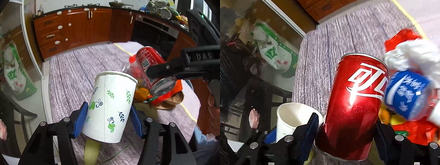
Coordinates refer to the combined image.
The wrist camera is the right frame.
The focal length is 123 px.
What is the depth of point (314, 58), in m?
0.360
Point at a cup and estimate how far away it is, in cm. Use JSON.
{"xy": [288, 115], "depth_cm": 16.9}
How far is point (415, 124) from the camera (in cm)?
15.0
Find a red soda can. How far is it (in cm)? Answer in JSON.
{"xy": [356, 99], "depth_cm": 9.6}
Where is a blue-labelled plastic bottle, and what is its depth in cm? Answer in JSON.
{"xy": [406, 95], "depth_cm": 13.2}
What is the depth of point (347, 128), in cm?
9.2
